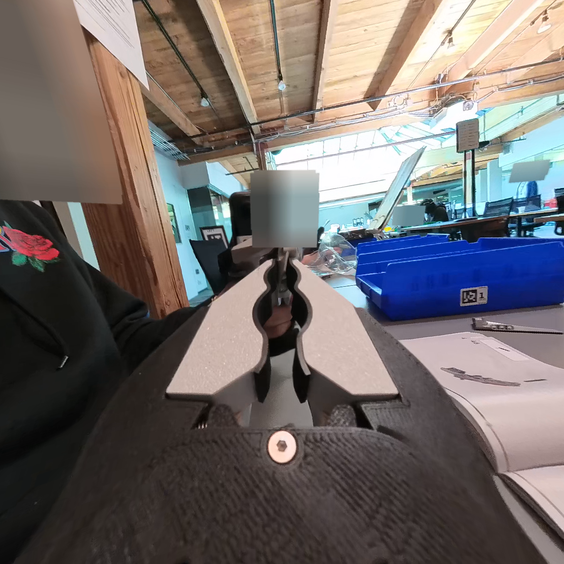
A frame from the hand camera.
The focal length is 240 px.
**Question:** How far away from the viewer does pixel 555,69 sit?
(1) 4.21 m
(2) 8.55 m
**Answer:** (1)

**Question:** How far away from the viewer does pixel 556,24 sit?
(1) 7.01 m
(2) 3.60 m
**Answer:** (2)

**Question:** How far away from the viewer does pixel 292,120 sit?
(1) 4.83 m
(2) 18.33 m
(3) 2.48 m
(4) 9.41 m
**Answer:** (1)

**Question:** How far away from the viewer does pixel 96,413 sit?
(1) 0.13 m
(2) 0.36 m
(3) 0.22 m
(4) 0.58 m
**Answer:** (3)

**Question:** How far away from the viewer does pixel 284,94 sit?
(1) 4.19 m
(2) 8.29 m
(3) 2.12 m
**Answer:** (1)

